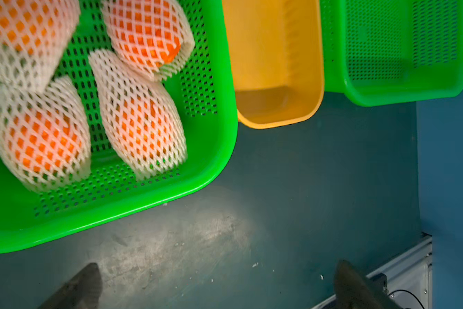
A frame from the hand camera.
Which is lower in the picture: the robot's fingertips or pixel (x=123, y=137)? In the picture, the robot's fingertips appear lower than pixel (x=123, y=137).
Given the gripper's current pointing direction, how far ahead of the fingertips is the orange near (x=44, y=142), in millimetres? 115 mm in the pointing direction.
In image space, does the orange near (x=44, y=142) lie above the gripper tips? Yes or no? Yes.
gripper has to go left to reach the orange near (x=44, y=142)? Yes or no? Yes
